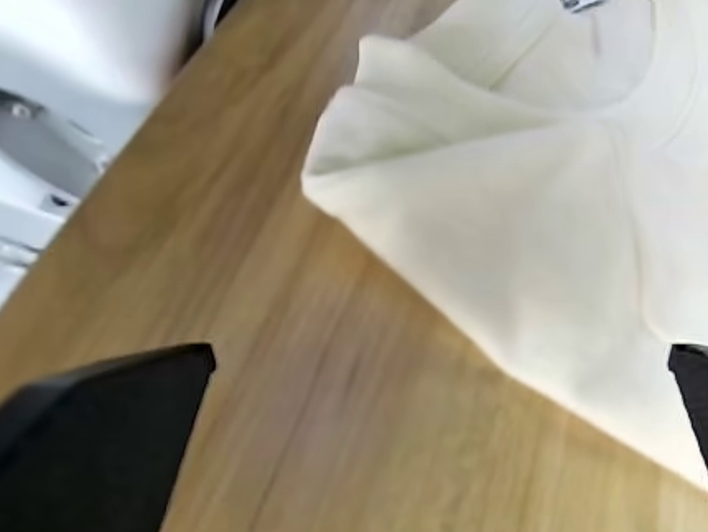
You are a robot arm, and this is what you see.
From this vantage point, how far off is pixel <66, 443>? Answer in a sentence. It's roughly 5.7 cm from the lens.
How far is pixel <0, 228> beyond pixel <705, 442> as seen from the camera? Answer in a sentence. Pixel <0, 228> sits 16.3 cm further back.
How far from the camera would you say pixel <180, 448> is? Tell me briefly. About 8.3 cm.
